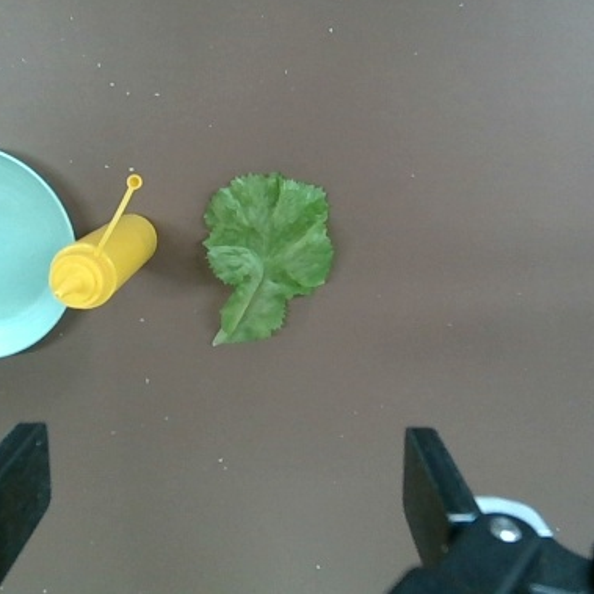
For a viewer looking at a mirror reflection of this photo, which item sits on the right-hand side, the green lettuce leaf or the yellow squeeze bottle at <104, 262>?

the yellow squeeze bottle

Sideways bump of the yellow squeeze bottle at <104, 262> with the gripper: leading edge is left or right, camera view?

left

